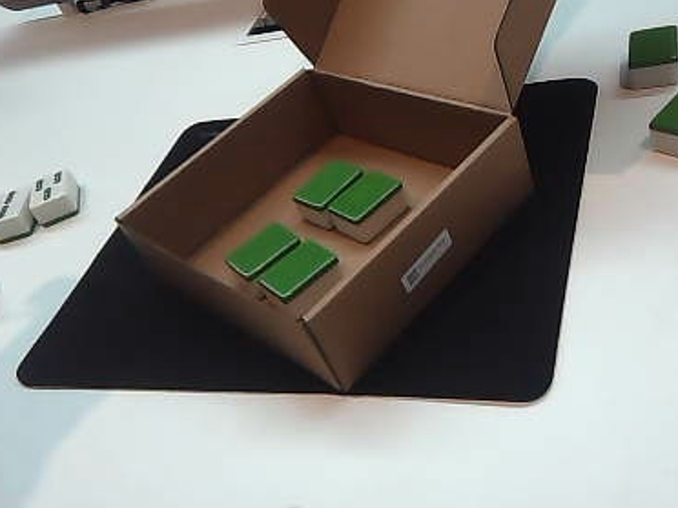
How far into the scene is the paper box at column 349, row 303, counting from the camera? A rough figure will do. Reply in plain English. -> Depth: 437 mm.
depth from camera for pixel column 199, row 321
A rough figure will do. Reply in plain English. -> It's about 552 mm away.
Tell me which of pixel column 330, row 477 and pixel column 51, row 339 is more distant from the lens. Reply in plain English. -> Pixel column 51, row 339 sits farther back.
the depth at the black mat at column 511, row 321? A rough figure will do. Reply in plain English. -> Its depth is about 457 mm.
